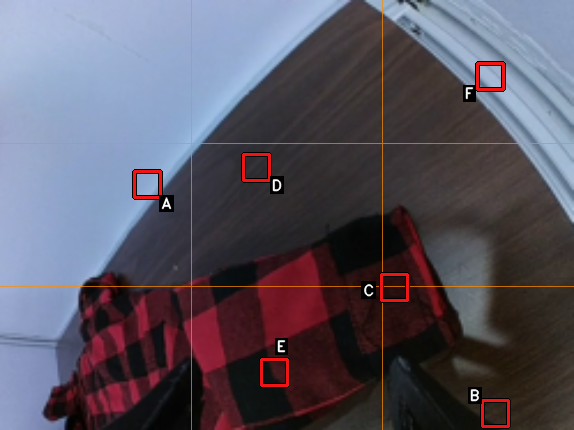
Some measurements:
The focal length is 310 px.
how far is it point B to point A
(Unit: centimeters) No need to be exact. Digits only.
39
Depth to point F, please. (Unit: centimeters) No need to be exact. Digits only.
14
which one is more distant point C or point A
point A
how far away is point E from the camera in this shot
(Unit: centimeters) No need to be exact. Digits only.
14
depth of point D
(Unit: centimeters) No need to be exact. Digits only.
22
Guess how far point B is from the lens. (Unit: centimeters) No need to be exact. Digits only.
9
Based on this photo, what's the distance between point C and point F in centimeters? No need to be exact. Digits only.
14
